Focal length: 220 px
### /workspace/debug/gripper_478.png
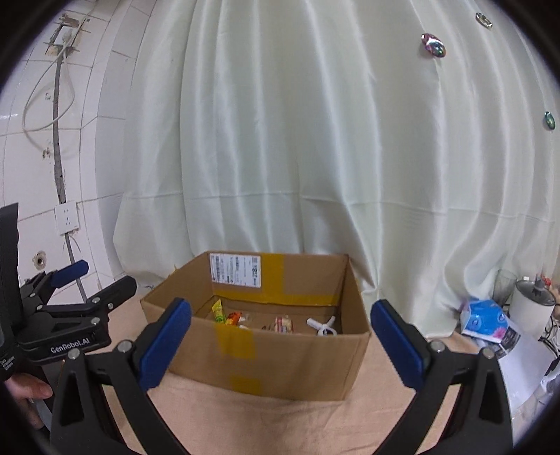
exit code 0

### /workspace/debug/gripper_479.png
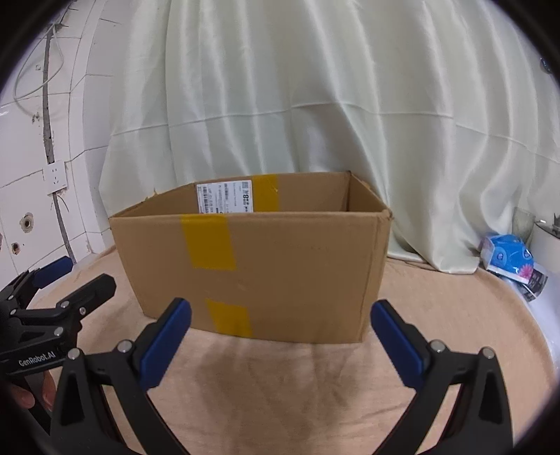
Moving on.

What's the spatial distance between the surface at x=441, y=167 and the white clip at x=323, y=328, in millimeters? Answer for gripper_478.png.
399
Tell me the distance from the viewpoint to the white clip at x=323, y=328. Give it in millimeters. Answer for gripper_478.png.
424
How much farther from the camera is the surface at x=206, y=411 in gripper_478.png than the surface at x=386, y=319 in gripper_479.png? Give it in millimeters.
155
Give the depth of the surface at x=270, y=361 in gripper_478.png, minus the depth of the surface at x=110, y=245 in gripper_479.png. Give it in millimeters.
-252
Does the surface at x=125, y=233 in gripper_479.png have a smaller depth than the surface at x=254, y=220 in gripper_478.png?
Yes.
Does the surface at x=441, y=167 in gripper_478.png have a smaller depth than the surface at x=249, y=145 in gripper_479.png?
Yes.
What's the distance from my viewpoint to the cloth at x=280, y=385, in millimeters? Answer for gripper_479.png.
184
